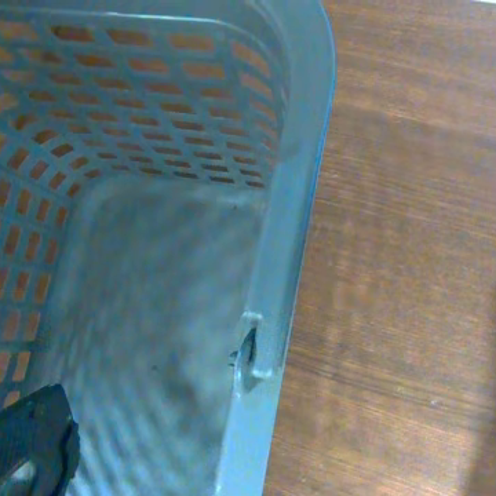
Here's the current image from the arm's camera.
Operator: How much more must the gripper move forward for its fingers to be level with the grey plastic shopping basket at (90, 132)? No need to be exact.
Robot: 29 cm.
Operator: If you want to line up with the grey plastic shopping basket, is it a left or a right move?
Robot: Left.
